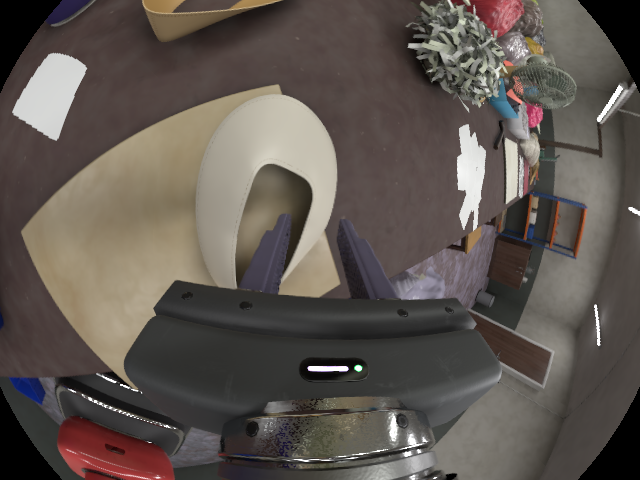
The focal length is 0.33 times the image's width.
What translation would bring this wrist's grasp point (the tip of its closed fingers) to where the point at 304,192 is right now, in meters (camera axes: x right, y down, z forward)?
(-0.015, -0.049, 0.061)

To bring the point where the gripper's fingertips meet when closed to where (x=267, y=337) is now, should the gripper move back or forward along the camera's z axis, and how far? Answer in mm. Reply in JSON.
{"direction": "back", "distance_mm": 150}

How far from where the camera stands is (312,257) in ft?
0.986

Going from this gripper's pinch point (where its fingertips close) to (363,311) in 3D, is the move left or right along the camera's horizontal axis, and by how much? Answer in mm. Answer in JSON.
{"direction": "right", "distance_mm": 22}

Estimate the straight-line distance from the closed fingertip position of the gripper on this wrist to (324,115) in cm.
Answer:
17.3

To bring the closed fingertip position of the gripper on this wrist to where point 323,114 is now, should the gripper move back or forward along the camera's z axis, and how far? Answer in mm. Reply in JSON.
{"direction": "forward", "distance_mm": 55}

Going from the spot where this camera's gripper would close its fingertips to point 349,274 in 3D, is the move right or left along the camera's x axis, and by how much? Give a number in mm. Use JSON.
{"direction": "right", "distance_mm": 26}

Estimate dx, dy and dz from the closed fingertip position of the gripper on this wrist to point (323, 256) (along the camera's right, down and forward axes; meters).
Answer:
(0.011, 0.036, 0.102)

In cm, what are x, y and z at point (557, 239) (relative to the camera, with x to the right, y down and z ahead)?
(440.9, -0.9, 213.7)

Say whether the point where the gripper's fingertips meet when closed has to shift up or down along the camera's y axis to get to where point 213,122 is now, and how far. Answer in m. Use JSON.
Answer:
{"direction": "up", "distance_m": 0.118}

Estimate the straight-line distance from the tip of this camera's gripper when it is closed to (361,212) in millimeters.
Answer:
154

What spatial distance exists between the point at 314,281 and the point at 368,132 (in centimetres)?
25.1

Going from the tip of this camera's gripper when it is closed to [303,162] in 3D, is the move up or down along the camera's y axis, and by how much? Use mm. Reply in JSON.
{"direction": "up", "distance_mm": 74}

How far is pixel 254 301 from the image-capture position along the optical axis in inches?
2.84

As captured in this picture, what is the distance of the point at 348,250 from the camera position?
153 millimetres

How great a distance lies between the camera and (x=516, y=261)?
2774mm

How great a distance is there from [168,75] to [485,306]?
506.0cm

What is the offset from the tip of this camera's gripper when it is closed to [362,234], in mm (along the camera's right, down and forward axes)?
(77, 3, 145)

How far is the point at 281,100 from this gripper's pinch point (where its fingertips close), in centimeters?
16.1

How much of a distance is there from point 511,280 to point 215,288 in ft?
15.737
